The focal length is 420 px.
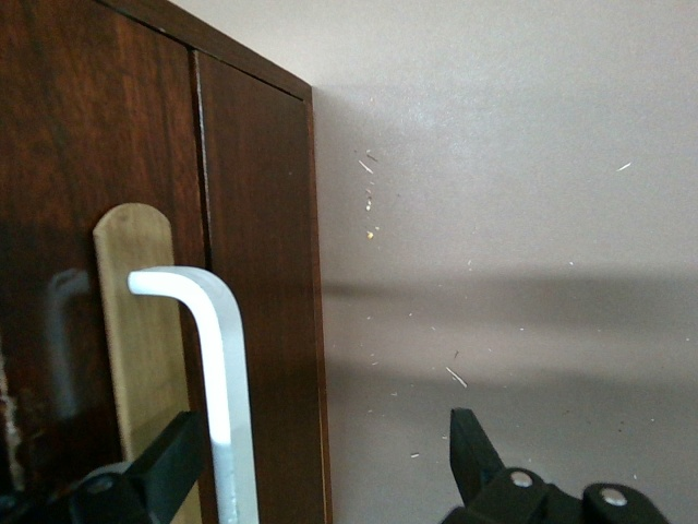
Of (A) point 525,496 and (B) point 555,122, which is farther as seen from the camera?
(B) point 555,122

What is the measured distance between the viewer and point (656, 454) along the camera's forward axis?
236 mm

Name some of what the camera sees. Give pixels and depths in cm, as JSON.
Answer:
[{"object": "white loop handle", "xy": [224, 382], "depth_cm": 12.3}]

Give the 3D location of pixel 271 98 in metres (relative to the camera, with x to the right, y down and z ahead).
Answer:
(-0.042, -0.086, 0.215)

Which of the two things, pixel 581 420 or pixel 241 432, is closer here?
pixel 241 432

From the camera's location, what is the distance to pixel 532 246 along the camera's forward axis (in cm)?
23.9

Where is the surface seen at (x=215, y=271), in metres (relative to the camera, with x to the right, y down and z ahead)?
(-0.056, 0.002, 0.173)

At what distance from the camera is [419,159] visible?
0.251 m

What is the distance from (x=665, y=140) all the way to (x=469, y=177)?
97mm

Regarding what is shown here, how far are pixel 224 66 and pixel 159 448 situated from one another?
14.7cm

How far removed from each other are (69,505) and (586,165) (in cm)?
25.4

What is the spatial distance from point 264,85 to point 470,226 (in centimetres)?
13.7

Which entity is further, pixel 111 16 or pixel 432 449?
pixel 432 449

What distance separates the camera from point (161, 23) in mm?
142

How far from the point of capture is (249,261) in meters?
0.197

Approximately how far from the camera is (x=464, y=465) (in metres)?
0.130

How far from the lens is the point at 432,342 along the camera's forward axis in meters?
0.267

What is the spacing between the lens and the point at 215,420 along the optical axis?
0.415 feet
